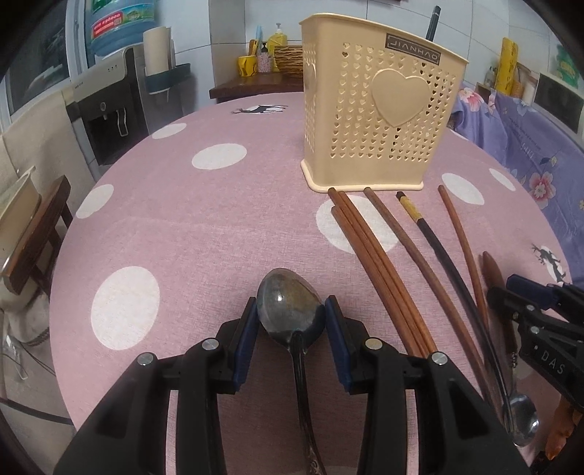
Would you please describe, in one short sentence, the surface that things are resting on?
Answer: They are on a table with a dusty pink covering that has pale round spots.
Range to the dark metal spoon at (290, 305)?
Answer: 10.8 cm.
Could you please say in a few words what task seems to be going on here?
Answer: Sorting or putting away utensils
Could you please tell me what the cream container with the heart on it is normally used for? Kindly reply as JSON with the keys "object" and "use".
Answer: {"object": "cream container with a heart", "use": "holding utensils"}
Could you tell me how far apart the dark metal spoon at (290, 305) and the cream utensil holder at (380, 121) really are?
Answer: 15.3 cm.
How far does the surface at (433, 139) sit from the surface at (420, 92)?
Answer: 5.5 cm.
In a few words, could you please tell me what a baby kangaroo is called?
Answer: A joey
Estimate how far from the lens the cream utensil holder at (380, 121) is.
Answer: 15.0 cm.
